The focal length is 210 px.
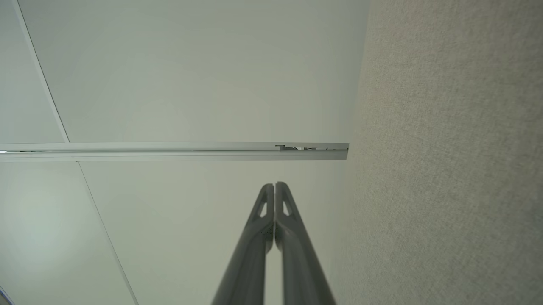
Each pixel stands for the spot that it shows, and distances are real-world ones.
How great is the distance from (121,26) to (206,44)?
249 millimetres

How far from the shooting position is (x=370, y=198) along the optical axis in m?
0.272

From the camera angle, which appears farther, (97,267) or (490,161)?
(97,267)

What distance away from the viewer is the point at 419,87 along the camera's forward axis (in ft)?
0.602

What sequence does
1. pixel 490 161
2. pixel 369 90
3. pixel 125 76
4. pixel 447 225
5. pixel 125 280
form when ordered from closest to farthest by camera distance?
pixel 490 161 → pixel 447 225 → pixel 369 90 → pixel 125 76 → pixel 125 280

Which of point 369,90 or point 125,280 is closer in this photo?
point 369,90

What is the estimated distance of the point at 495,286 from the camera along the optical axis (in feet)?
0.389

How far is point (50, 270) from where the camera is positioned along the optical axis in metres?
0.861

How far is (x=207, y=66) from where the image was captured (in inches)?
24.98

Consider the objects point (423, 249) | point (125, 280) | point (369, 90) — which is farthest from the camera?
point (125, 280)

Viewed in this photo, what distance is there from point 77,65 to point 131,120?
0.216 metres

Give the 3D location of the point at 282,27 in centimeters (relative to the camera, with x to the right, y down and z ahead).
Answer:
(3.3, -41.1, 59.5)

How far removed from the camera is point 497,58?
0.116m

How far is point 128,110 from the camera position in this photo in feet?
2.237

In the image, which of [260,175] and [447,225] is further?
[260,175]

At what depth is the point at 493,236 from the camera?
12.1 centimetres

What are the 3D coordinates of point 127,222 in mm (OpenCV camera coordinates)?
(-594, 216, 857)

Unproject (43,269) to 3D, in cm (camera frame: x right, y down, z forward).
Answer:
(-97.5, 42.6, 84.9)

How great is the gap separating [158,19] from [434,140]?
0.738 metres

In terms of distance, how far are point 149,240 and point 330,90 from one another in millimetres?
934

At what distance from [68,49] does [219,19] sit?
0.469 m

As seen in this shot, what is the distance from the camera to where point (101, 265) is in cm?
90.4

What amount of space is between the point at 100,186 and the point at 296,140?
759mm
